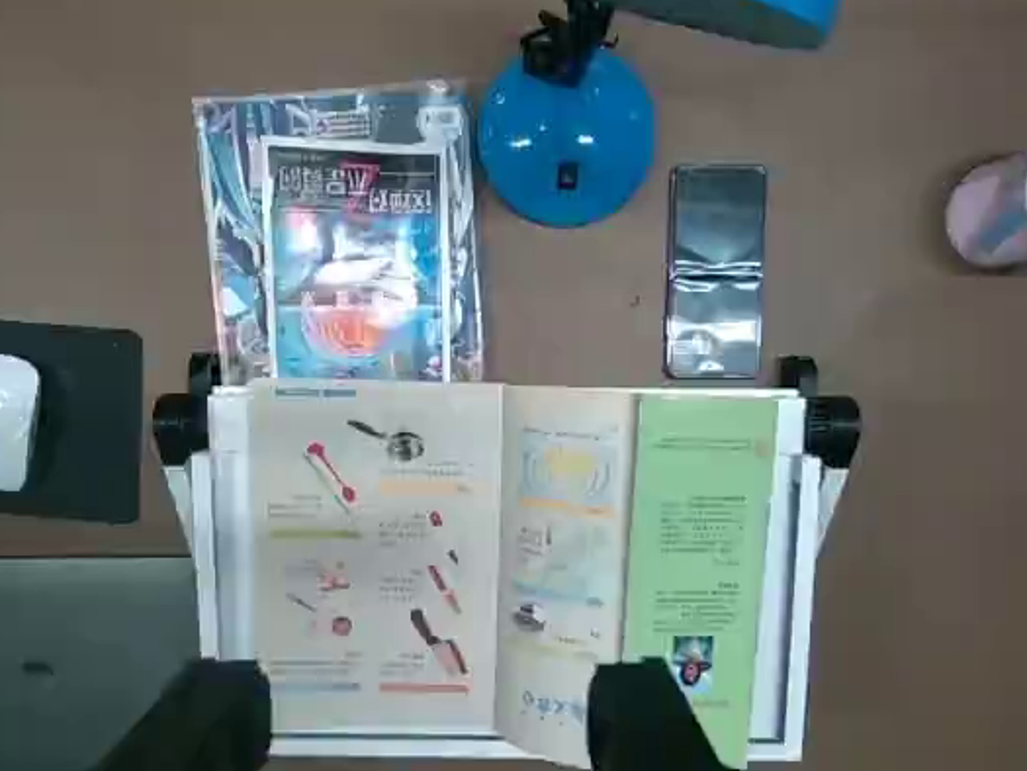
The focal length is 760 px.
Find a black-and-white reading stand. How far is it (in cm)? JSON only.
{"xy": [820, 435], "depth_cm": 49.0}
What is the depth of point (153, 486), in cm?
63.6
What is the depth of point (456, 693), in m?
0.521
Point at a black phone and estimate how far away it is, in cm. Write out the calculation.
Pixel: (718, 265)
Opposite edges: (667, 272), (762, 274)
Size in pixels = sqrt((762 - 667)**2 + (274 - 272)**2) = 95 px
Actual size ~ 7.6 cm
Distance = focal length * actual size / size in pixels = 760 * 7.6 / 95 = 60.8 cm
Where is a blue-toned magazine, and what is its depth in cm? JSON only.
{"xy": [347, 227], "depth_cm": 57.9}
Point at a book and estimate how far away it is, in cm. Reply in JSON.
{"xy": [493, 552], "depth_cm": 50.6}
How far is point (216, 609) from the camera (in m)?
0.515
